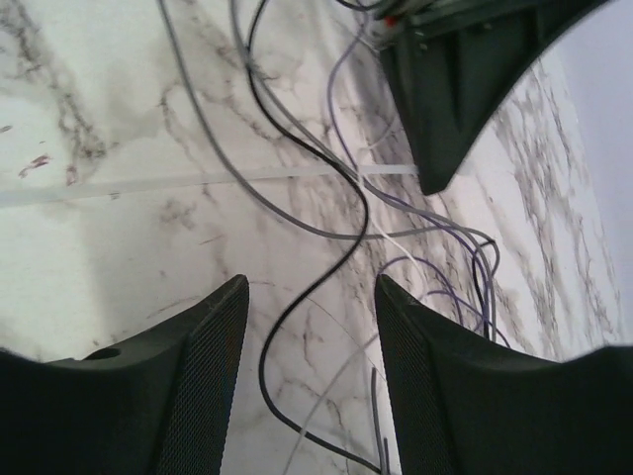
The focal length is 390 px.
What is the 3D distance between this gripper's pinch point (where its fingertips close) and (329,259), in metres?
0.070

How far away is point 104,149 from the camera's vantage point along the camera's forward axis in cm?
15.6

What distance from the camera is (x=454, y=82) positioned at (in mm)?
181

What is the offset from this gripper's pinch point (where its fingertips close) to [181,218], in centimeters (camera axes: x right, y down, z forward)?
(-5.4, -2.7, 2.1)

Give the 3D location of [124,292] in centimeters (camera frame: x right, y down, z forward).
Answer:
(-7.6, 2.1, 15.2)

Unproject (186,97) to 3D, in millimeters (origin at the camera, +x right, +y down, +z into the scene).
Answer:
(-62, -66, 181)

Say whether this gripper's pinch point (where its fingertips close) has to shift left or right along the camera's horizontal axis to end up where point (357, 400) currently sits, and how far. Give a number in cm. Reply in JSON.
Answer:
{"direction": "right", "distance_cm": 2.7}

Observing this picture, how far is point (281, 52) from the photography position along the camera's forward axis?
0.221 metres

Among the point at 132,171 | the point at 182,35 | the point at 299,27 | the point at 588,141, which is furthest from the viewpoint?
the point at 588,141

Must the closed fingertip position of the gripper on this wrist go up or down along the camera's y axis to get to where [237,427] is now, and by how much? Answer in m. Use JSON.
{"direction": "down", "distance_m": 0.065}

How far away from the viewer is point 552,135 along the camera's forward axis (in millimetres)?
454

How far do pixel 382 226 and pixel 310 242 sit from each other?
0.060 meters

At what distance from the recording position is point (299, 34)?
0.761 feet

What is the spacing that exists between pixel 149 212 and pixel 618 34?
0.634 m

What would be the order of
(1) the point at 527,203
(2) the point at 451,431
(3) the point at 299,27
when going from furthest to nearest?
(1) the point at 527,203 > (3) the point at 299,27 > (2) the point at 451,431

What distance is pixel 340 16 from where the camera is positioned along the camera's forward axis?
0.258 meters

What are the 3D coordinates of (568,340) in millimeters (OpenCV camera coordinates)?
(255, 103, 392)

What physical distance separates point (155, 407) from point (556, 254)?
441 millimetres

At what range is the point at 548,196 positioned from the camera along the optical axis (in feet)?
1.374

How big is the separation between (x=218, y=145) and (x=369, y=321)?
0.129m

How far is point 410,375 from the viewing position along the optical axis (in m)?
0.097

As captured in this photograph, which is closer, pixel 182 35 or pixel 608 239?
pixel 182 35

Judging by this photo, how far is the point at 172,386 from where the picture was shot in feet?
0.240

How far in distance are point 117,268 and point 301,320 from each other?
0.090 m

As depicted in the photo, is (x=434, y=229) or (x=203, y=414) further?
(x=434, y=229)

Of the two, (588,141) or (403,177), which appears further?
(588,141)
